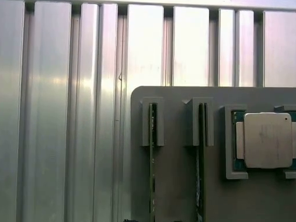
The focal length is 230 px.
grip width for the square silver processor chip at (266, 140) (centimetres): 3.8
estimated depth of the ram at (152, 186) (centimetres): 17.0
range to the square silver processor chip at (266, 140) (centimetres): 17.5
